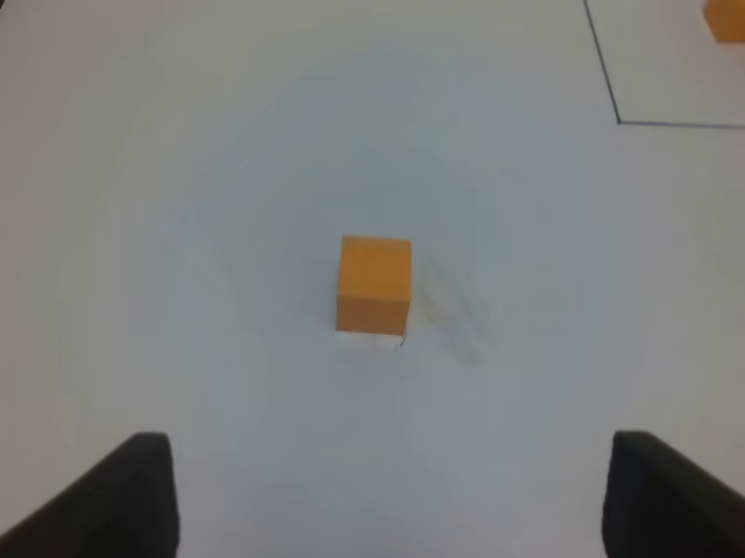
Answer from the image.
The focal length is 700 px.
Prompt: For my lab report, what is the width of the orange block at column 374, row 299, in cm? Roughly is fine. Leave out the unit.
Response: 4

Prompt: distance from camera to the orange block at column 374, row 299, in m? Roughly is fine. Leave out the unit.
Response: 0.35

